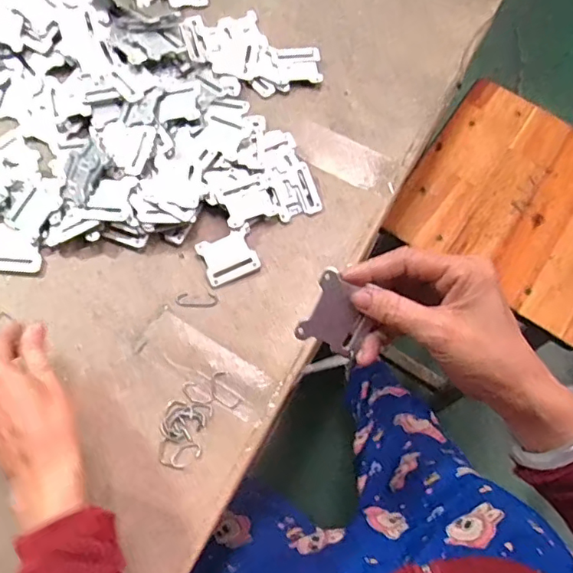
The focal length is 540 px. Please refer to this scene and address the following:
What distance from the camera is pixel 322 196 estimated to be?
53.4 cm

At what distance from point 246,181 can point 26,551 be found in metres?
0.344

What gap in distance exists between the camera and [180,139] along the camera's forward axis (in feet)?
1.698

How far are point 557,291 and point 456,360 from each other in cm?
44.7

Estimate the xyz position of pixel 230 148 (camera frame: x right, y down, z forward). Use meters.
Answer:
(-0.053, -0.132, 0.517)

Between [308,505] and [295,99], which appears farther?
[308,505]

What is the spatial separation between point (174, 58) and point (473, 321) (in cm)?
42.9

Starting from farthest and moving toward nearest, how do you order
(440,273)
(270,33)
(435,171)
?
(435,171), (270,33), (440,273)

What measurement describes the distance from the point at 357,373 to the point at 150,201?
0.678 metres

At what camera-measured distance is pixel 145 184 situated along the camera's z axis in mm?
498

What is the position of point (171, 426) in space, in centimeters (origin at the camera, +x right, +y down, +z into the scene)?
(-9.8, 11.8, 45.7)

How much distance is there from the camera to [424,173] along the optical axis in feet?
2.396

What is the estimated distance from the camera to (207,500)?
442 millimetres

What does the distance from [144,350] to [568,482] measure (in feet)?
1.110

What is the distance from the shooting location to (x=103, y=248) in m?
0.506

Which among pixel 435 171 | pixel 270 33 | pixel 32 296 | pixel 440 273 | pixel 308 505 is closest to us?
pixel 440 273

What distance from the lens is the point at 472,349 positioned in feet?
0.990

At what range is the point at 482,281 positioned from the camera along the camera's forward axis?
0.310 meters

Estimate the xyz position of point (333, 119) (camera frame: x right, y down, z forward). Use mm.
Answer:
(50, -175, 569)

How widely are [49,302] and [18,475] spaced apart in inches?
6.91

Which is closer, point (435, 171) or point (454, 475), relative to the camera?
point (454, 475)

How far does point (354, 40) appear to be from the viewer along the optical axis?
1.942 ft

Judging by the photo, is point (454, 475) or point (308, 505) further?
point (308, 505)
